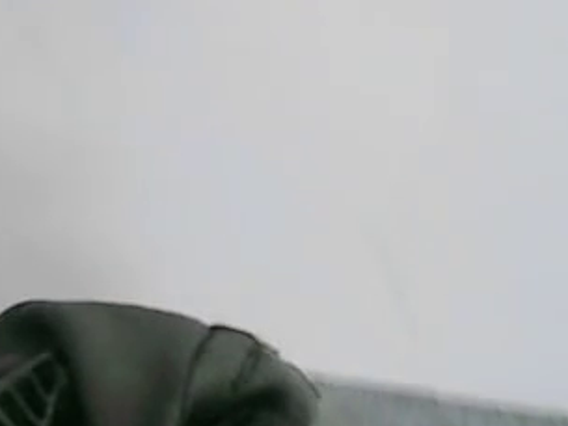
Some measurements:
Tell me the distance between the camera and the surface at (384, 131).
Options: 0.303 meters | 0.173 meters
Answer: 0.303 meters
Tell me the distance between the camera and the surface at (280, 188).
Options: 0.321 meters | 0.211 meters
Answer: 0.321 meters
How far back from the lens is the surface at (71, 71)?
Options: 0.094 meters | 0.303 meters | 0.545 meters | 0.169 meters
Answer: 0.303 meters
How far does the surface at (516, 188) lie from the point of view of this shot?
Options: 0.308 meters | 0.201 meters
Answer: 0.308 meters
